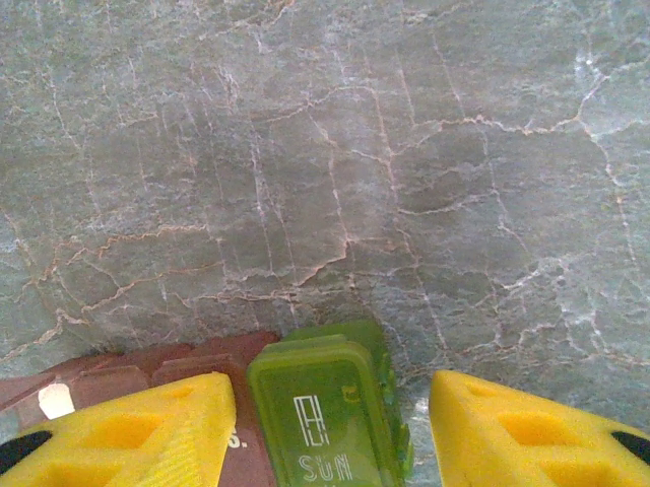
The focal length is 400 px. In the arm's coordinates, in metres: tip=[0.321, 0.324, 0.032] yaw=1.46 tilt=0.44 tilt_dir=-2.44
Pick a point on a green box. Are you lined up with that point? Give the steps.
Green box: at (321, 383)
Going straight down, the gripper lands at: (330, 389)
Gap right in the image: about 0.001 m
Gap up in the image: about 0.008 m
Image right, in the arm's axes = (cos(yaw), sin(yaw)) = (cos(1.46), sin(1.46)) = (0.111, 0.994)
Image up, in the arm's axes = (-sin(yaw), cos(yaw)) = (-0.994, 0.111)
Move = gap right * image right + gap up * image up = 0.001 * (0.111, 0.994) + 0.008 * (-0.994, 0.111) = (-0.008, 0.002) m
Goal = tip + move = (0.321, 0.324) + (-0.008, 0.002) = (0.313, 0.326) m
Length of the move = sqrt((-0.008)^2 + 0.002^2) = 0.008 m
Lined up (within 0.02 m)? 0.008 < 0.02, so yes
